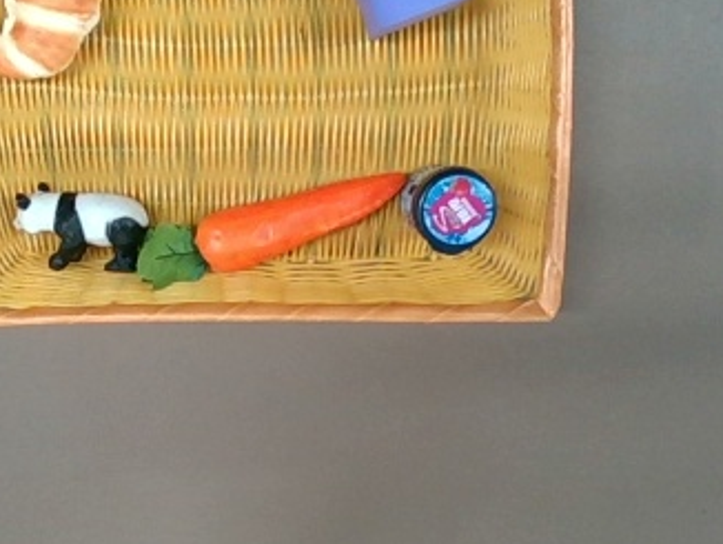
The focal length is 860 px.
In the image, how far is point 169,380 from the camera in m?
0.61

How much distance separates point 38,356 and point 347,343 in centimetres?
22.4

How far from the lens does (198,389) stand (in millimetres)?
615

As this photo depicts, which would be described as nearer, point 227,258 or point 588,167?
point 227,258

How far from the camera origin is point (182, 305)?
1.783 feet

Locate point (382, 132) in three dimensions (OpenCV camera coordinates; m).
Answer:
(0.012, -0.093, 0.587)

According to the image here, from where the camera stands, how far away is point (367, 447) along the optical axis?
0.63 m

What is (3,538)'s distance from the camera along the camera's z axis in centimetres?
62.4

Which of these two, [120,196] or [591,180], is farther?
[591,180]

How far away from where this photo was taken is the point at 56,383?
1.987 feet

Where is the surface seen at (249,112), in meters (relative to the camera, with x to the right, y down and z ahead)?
(-0.076, -0.107, 0.580)

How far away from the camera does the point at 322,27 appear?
1.886 feet

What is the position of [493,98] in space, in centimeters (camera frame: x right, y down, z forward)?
(8.4, -11.2, 58.2)

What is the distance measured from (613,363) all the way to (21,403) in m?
0.43

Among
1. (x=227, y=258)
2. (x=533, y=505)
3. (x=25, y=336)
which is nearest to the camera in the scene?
(x=227, y=258)

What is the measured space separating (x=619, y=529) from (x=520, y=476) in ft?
0.29

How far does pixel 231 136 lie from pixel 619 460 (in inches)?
14.42

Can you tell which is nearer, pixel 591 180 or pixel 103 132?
pixel 103 132

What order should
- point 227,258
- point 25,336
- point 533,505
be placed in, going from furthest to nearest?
point 533,505 → point 25,336 → point 227,258

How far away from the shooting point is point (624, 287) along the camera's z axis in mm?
627

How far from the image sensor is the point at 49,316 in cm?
53.0

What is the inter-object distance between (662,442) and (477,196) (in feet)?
0.87

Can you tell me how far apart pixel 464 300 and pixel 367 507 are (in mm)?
189
